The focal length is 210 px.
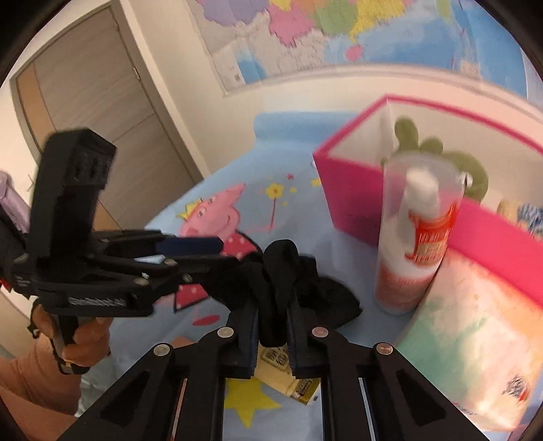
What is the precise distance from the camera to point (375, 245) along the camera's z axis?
18.4 cm

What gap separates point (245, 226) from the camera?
0.888ft

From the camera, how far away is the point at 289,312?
91 mm

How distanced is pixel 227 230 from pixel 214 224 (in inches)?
1.22

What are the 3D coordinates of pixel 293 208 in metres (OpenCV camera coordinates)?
(0.026, -0.039, 0.266)

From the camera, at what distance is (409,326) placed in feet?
0.298

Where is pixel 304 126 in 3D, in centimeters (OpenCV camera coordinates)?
(6.6, -23.4, 38.7)

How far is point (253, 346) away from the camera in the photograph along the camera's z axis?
71 mm

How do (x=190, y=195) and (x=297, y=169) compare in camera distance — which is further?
(x=190, y=195)

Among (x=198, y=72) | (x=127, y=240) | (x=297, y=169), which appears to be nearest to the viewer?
(x=127, y=240)

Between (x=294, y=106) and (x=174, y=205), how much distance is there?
0.340 meters

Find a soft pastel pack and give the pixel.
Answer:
(475, 339)

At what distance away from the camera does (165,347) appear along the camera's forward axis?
0.206 ft

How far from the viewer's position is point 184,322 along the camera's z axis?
19.3 cm

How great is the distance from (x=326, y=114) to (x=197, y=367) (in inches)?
16.76

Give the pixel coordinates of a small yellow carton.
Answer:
(288, 373)

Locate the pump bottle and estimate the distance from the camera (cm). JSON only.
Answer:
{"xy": [417, 244], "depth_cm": 8.1}

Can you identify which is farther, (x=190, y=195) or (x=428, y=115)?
(x=190, y=195)

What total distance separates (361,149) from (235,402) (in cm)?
26.9

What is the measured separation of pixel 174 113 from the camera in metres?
1.038
